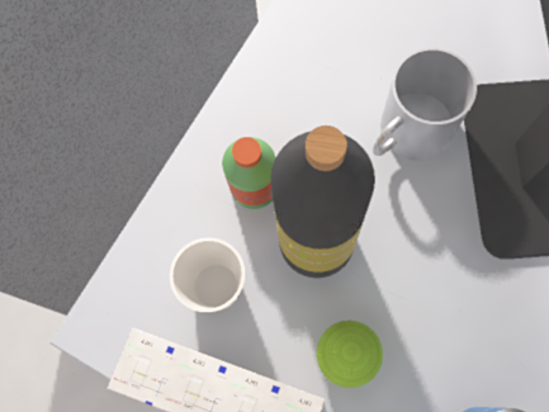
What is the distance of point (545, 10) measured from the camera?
0.751m

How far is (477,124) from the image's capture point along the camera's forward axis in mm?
814

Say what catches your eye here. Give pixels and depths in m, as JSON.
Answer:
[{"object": "cup", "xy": [207, 275], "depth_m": 0.781}, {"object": "bottle", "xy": [249, 171], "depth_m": 0.713}]

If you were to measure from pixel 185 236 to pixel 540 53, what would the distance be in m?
0.498

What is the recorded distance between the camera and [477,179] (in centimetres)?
79.5

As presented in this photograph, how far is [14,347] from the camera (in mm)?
1510

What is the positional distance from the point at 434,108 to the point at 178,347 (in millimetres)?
419

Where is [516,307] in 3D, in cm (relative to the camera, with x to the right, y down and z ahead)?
(27.6, 11.5, 76.1)

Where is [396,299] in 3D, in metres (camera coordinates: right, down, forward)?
(0.139, 0.107, 0.769)

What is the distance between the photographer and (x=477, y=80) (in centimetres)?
84.0

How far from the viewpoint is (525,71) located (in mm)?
841

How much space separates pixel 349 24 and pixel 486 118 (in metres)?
0.211

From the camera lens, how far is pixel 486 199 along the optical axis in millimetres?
787

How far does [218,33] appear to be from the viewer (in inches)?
57.18
